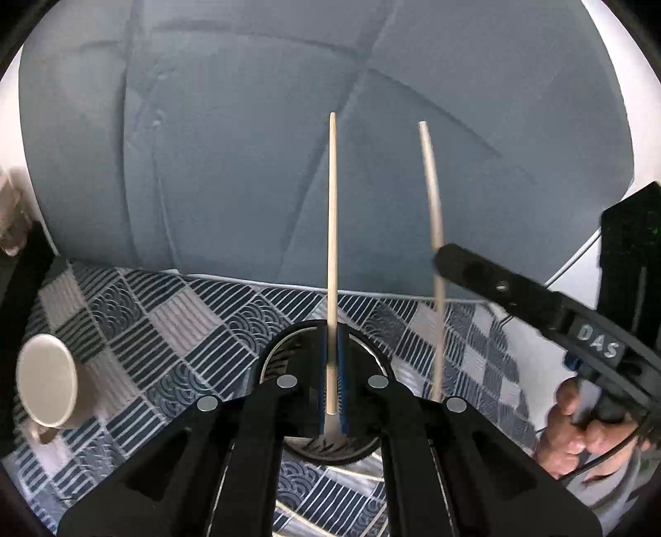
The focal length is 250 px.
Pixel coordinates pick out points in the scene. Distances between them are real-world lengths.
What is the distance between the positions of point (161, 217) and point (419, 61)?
306mm

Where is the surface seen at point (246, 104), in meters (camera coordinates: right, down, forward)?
(-0.069, -0.135, 0.169)

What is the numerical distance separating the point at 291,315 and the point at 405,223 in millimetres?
205

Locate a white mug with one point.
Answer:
(46, 379)

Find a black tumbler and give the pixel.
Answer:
(285, 355)

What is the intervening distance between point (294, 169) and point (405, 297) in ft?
1.136

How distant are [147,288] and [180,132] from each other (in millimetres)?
222

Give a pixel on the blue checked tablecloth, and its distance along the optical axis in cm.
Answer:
(173,322), 28.0 cm

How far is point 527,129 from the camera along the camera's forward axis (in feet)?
0.671

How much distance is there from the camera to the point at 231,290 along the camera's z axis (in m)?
0.346

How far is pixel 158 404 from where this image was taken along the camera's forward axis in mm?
210

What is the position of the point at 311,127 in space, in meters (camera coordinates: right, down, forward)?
(-0.016, -0.123, 0.197)

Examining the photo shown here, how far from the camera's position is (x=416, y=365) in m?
0.394

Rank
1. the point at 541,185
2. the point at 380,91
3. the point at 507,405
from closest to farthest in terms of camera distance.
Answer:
the point at 380,91, the point at 541,185, the point at 507,405

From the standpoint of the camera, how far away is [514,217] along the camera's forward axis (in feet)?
1.080

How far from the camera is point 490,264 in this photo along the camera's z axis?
109 mm

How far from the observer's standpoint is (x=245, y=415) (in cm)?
6.2

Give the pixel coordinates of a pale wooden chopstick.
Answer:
(331, 248)

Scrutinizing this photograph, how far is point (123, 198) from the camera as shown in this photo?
20.6 centimetres

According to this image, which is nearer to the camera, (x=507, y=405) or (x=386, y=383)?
(x=386, y=383)

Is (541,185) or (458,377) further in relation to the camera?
(458,377)
